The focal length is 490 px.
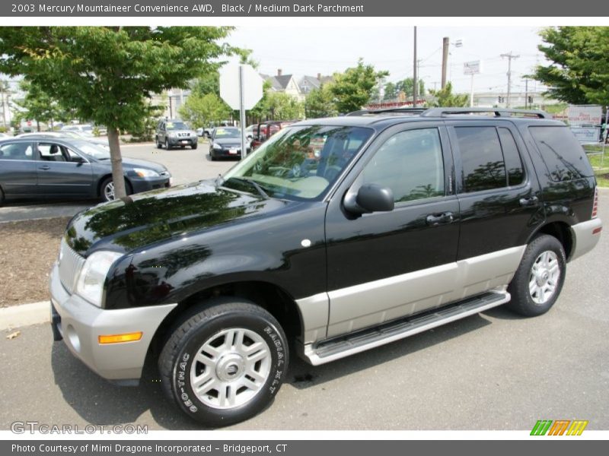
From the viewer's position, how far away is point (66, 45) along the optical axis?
639cm

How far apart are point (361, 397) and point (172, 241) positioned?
1690 millimetres

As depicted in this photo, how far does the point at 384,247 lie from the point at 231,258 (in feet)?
3.79

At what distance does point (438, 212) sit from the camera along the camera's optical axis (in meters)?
3.78

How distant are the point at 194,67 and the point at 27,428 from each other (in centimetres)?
567

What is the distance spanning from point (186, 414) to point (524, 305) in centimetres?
326

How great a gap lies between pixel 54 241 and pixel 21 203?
4932mm

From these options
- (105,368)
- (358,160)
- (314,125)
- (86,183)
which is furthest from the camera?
(86,183)

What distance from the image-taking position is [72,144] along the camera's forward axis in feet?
34.6

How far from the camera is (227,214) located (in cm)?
324

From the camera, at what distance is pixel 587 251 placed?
203 inches

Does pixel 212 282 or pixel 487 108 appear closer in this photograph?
pixel 212 282

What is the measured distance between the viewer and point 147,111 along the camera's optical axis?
7.66 metres

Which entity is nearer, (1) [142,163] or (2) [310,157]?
(2) [310,157]

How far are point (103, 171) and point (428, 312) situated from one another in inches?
327

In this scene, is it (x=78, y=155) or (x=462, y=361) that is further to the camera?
(x=78, y=155)

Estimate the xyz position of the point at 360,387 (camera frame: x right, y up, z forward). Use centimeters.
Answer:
(40, -115, 351)

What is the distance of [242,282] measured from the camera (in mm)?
3156

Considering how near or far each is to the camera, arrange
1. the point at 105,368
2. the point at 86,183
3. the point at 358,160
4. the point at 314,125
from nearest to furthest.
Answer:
the point at 105,368, the point at 358,160, the point at 314,125, the point at 86,183

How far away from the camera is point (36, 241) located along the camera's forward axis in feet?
23.1

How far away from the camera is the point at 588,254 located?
6.75 meters

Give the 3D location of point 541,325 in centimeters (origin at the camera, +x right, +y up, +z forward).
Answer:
(221, -91, 456)

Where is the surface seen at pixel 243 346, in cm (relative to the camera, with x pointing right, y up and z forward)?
(-38, -75, 307)
